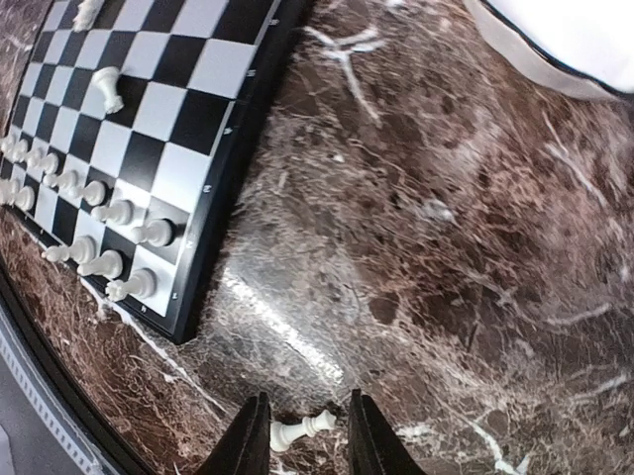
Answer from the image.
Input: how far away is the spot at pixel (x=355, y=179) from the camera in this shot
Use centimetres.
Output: Around 16.7 centimetres.
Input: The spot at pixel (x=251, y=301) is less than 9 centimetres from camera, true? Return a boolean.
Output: False
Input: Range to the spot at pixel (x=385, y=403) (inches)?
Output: Around 6.7 inches.
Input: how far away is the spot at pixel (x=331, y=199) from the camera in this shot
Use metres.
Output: Around 0.170 metres.
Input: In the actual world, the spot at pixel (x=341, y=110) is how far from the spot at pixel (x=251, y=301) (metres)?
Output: Around 0.114 metres.
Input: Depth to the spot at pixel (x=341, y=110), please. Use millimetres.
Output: Around 166 millimetres.
